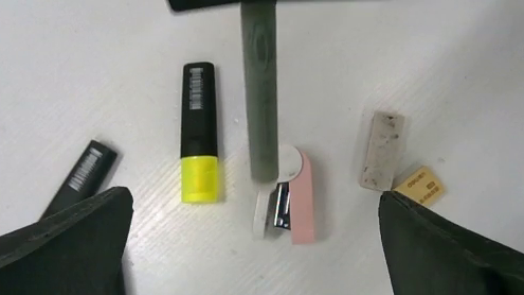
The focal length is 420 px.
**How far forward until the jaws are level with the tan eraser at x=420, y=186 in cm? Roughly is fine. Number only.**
7

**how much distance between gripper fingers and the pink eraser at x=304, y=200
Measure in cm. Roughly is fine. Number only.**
13

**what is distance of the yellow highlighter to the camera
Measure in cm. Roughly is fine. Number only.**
30

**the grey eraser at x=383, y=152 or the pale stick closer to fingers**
pale stick

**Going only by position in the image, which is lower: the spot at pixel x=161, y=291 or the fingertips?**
the spot at pixel x=161, y=291

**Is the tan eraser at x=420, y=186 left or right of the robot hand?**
right

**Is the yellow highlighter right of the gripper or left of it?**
left

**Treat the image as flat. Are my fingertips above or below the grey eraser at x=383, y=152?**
below

